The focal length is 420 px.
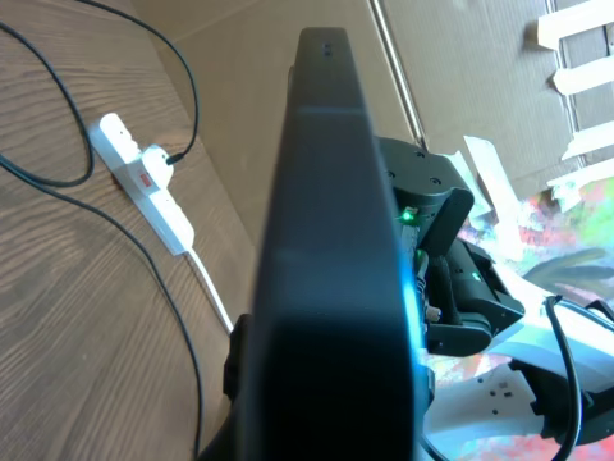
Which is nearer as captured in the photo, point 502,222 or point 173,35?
point 173,35

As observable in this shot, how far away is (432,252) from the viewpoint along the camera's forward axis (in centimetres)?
26.0

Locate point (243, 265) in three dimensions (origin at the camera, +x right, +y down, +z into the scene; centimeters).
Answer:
(-13.3, 7.3, 86.5)

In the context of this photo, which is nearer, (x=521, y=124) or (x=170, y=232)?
(x=170, y=232)

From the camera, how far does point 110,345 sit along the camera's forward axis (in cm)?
39.8

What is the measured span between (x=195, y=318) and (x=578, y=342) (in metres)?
0.446

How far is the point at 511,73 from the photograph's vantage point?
84.5cm

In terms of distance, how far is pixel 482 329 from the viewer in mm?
270

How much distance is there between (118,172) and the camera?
509 mm

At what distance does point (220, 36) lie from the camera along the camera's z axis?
84.6cm

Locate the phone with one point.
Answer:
(326,256)

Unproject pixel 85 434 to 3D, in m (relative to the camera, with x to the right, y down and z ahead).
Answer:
(-0.181, 0.167, 0.329)

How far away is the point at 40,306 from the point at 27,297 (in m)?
0.013

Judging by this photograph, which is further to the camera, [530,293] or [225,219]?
[225,219]

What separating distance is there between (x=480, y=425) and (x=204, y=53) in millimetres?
814

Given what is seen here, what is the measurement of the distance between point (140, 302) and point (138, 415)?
12.4 cm

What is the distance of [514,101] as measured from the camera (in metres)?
0.864

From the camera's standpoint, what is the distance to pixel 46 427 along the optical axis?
0.977 feet

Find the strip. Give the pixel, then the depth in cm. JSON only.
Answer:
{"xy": [169, 219], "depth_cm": 56.4}
